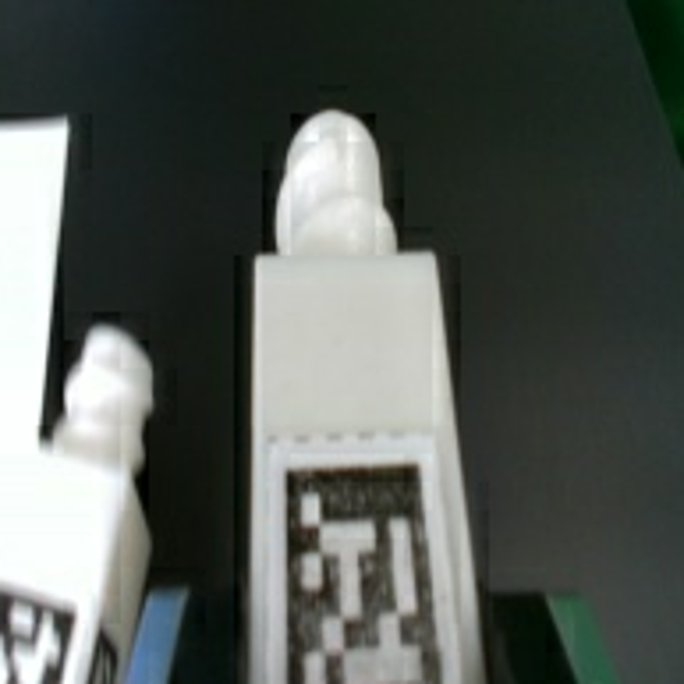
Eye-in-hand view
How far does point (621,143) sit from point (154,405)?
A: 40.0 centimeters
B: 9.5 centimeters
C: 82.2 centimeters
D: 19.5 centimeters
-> D
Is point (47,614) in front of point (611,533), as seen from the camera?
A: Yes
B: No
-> A
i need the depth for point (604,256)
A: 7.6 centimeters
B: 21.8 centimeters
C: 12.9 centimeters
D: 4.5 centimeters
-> B
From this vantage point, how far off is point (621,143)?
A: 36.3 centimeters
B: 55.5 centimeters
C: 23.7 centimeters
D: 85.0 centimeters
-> C
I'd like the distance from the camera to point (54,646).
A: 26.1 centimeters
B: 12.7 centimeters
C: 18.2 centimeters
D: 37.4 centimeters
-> B
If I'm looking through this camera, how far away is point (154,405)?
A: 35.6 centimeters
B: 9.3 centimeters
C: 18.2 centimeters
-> C
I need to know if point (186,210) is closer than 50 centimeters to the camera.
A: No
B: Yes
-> B
